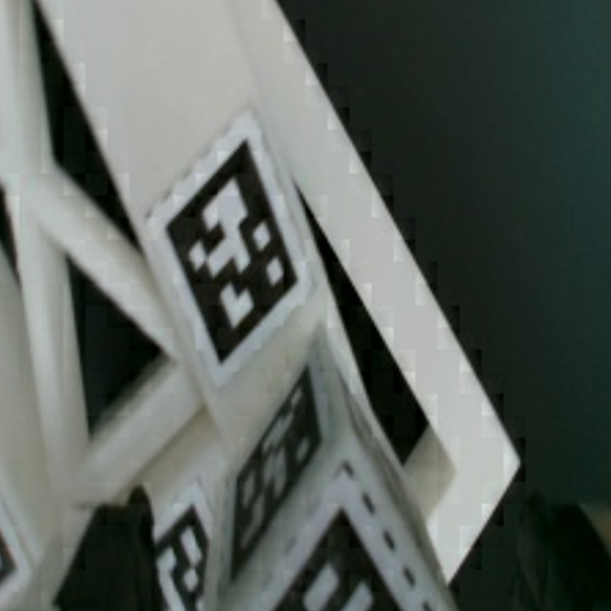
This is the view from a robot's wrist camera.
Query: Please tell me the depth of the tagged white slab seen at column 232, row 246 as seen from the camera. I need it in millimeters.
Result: Roughly 111mm
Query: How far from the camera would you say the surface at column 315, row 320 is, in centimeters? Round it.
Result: Roughly 11cm
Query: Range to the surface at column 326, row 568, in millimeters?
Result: Roughly 75mm
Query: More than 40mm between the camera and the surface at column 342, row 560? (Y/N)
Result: Y
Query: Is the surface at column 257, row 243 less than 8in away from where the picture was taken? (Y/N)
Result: Y
